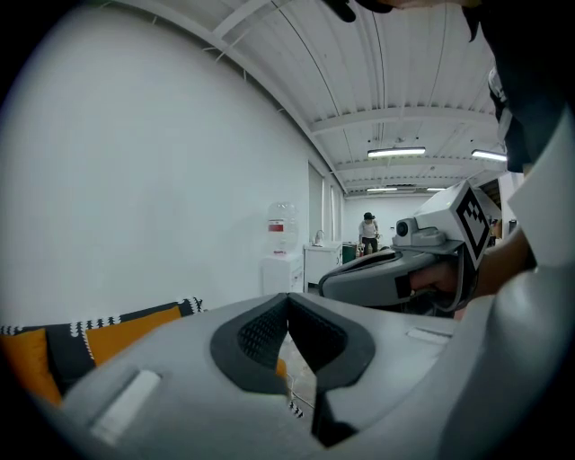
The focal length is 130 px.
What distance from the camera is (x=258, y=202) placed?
121.3cm

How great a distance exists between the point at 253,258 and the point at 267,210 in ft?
1.57

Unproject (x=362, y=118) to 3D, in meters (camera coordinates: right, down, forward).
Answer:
(1.338, -1.969, 1.782)

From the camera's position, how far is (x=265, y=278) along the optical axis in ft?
4.12

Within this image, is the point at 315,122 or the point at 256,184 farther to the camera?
the point at 315,122

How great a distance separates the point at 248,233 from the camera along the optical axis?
1107 mm

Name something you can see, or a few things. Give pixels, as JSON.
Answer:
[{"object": "sofa", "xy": [108, 334]}]

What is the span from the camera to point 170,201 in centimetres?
60.2

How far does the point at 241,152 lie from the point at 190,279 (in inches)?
40.75

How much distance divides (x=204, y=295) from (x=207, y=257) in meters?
0.25

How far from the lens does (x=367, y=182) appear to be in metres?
4.47

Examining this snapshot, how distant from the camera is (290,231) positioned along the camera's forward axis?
1.28m

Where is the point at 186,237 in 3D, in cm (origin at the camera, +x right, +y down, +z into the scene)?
(-57.5, 4.1, 68.4)

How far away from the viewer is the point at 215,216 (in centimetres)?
85.4

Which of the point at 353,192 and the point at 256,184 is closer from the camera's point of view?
the point at 256,184

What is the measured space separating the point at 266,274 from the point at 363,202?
506.8cm

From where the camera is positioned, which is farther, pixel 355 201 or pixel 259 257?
pixel 355 201

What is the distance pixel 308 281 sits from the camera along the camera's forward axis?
2.25 m
